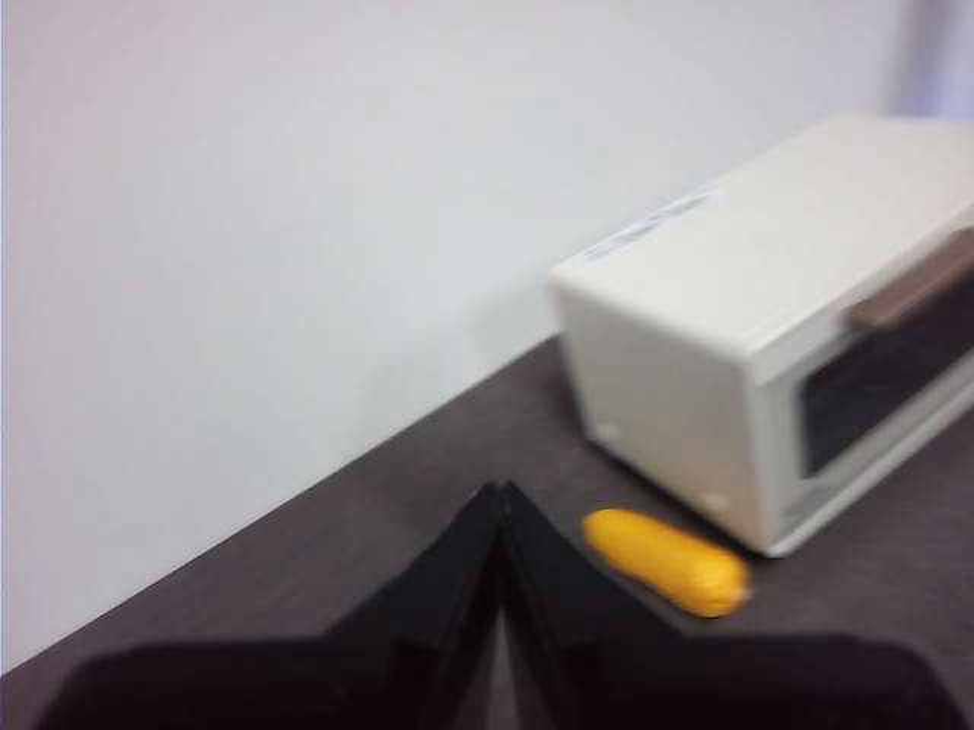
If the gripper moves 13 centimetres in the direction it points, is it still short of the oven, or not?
Yes
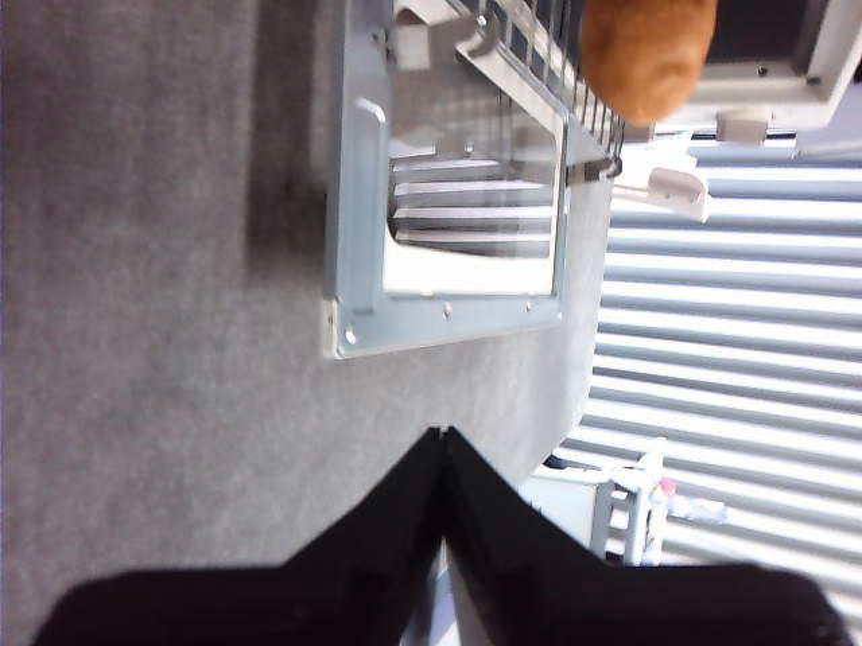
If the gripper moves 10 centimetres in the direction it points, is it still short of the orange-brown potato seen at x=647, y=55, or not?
Yes
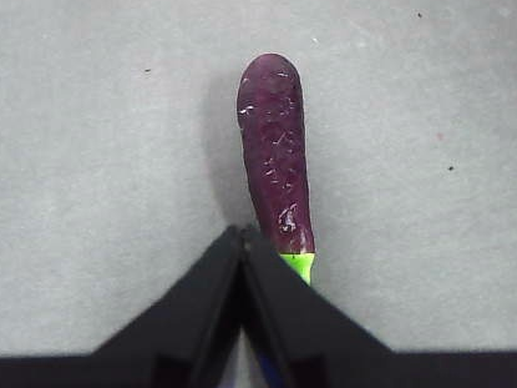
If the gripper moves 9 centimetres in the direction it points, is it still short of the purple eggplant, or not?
Yes
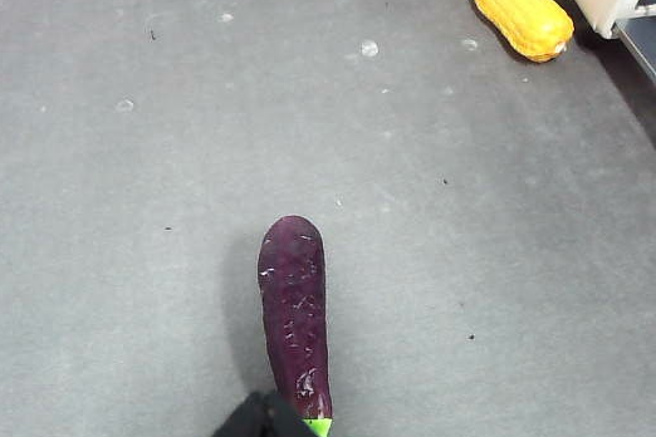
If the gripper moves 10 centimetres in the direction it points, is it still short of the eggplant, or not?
Yes
